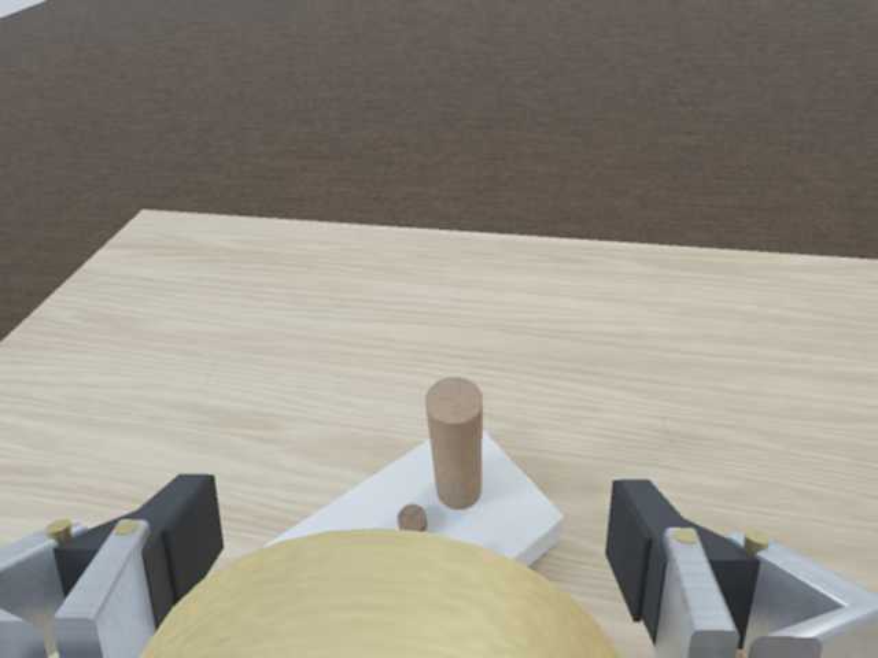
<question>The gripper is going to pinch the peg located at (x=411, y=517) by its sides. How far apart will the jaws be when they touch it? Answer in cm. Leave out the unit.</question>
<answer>1.2</answer>
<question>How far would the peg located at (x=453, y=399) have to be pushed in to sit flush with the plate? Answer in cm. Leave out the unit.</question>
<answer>6.6</answer>
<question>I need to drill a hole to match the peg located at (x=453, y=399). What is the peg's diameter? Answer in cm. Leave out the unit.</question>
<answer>2.1</answer>
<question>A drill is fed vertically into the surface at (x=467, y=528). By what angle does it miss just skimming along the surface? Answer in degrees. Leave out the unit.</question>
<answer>90</answer>
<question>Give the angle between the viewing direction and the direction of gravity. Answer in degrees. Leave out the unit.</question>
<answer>45</answer>
